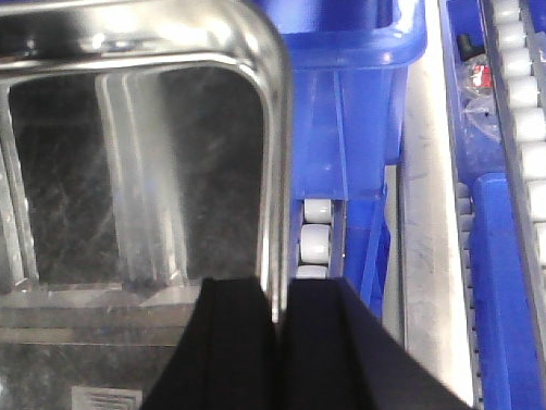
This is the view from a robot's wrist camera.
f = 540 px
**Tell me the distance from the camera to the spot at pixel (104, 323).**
The depth is 20.9 cm.

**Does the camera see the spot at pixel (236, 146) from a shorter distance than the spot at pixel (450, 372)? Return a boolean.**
true

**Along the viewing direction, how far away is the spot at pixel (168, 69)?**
The depth is 18.6 cm.

